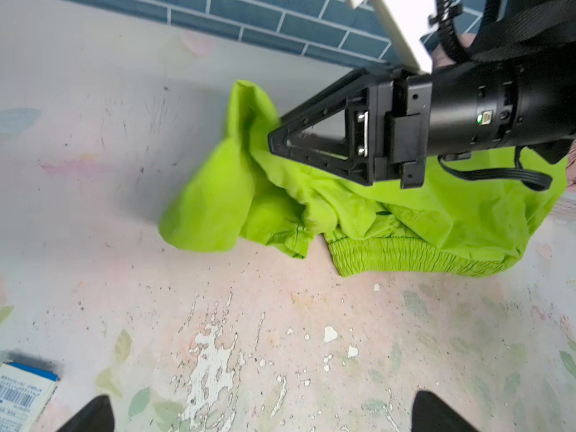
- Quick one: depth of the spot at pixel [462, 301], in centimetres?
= 50.2
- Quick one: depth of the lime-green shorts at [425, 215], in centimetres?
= 41.5
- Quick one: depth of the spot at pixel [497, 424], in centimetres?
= 44.1
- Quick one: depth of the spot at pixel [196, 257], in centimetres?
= 36.2
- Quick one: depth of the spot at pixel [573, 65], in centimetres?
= 18.6
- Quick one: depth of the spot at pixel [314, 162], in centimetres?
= 21.3
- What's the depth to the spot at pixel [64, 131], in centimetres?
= 36.1
